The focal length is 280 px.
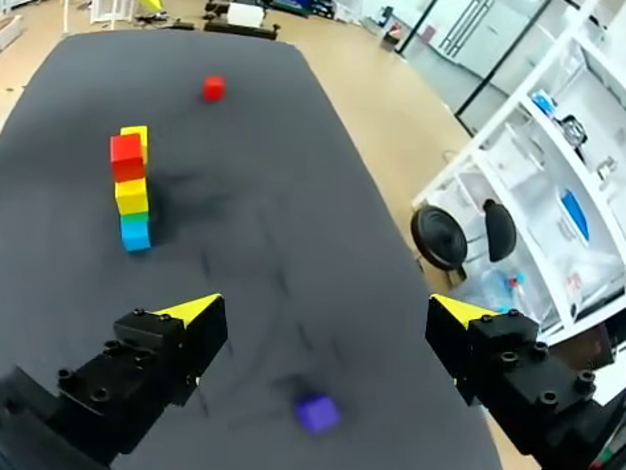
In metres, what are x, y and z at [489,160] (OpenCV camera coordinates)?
(0.892, -0.358, 1.183)

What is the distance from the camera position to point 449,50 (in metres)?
2.479

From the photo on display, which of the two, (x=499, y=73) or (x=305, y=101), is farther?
(x=499, y=73)

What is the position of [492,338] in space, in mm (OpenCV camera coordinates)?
(50, 31, 64)

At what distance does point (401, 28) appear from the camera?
2.841 m

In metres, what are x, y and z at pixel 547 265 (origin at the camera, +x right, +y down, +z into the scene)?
(1.074, 0.183, 0.961)

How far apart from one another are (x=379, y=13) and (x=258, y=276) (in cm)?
415.4

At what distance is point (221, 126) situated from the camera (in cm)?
40.8

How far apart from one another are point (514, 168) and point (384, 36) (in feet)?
9.787

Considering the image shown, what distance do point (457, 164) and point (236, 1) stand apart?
209.0cm

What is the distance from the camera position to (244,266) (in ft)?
1.040

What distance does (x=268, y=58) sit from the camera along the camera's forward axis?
22.37 inches

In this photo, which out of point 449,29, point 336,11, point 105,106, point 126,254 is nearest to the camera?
point 126,254

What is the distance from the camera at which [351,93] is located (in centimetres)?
204.4

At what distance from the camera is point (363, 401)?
0.282m

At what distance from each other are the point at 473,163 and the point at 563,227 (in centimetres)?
66.6

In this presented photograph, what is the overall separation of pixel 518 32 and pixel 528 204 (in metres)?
2.117

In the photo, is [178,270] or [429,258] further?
[429,258]

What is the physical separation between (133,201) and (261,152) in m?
0.236

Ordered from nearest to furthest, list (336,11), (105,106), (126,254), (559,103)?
(126,254) → (105,106) → (559,103) → (336,11)

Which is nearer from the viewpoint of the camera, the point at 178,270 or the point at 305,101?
the point at 178,270

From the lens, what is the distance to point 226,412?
0.228 metres

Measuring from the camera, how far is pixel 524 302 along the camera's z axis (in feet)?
3.474
